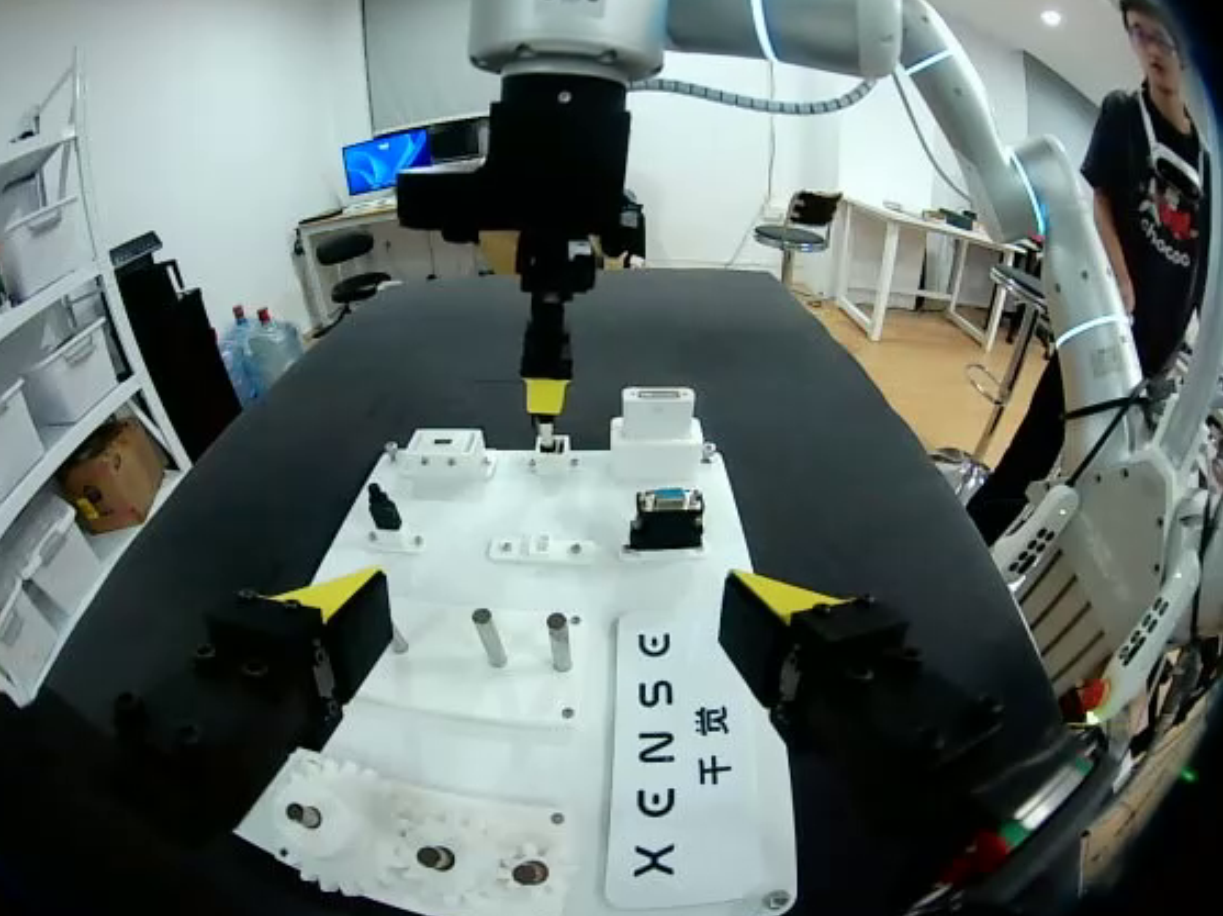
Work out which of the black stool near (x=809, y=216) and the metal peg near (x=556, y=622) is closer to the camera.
The metal peg
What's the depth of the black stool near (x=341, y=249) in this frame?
206.1cm
